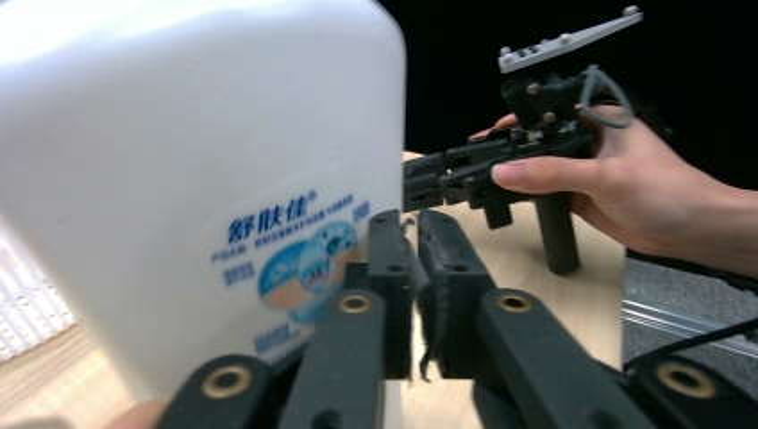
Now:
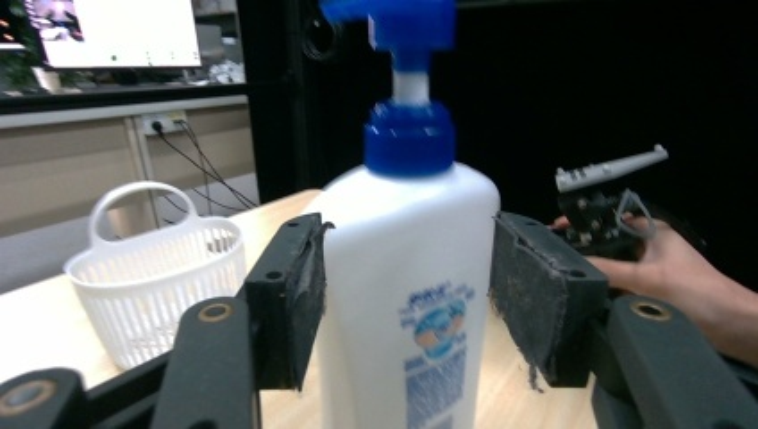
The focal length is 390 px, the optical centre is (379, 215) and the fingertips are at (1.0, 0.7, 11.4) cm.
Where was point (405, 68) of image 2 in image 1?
out of view
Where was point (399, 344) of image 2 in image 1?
[234, 313]
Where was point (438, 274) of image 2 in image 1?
[289, 181]
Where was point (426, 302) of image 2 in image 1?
[269, 234]
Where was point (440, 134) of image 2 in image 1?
out of view
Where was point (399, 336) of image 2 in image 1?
[229, 301]
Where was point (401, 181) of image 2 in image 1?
out of view
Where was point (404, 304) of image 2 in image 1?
[222, 243]
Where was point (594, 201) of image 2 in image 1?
[548, 84]
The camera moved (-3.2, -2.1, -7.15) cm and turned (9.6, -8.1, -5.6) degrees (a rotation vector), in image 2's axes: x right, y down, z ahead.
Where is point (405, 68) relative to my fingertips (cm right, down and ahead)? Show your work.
Match in image 1: out of view, so can't triangulate
Depth by eye ≈ 14.5 cm
Right of the camera = (x − centre x) × depth ÷ focal length = (405 − 379) × 14.5 ÷ 390 = 1.0 cm
Down from the camera = (y − centre y) × depth ÷ focal length = (68 − 215) × 14.5 ÷ 390 = -5.5 cm
From the fingertips = (right, down, depth) − fingertips = (1.0, -5.5, 14.5) − (1.0, 0.7, 11.4) = (0.0, -6.2, 3.1) cm
Between the fingers? no
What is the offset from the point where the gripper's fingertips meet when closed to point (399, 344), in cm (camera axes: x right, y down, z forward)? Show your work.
Match in image 1: (234, 313)
Lens distortion: small
Without the rotation = (234, 313) rotated by (-9.6, 8.1, 5.6) degrees = (276, 368)
Shift in x = 276 − 399 = -123 px
Pixels from centre = 276 − 379 = -103 px
Depth = (focal length × move right − pixels from centre × move ahead) ÷ shift = (390 × (-3.2) − (-103) × (-7.15)) ÷ (-123) = (-1248 − 736.45) ÷ (-123) = -1984.45 ÷ (-123) = 16.1 cm
Right of the camera = (x − centre x) × depth ÷ focal length = (399 − 379) × 16.1 ÷ 390 = 0.8 cm
Down from the camera = (y − centre y) × depth ÷ focal length = (344 − 215) × 16.1 ÷ 390 = 5.3 cm
From the fingertips = (right, down, depth) − fingertips = (0.8, 5.3, 16.1) − (1.0, 0.7, 11.4) = (-0.2, 4.6, 4.7) cm
Between the fingers? no
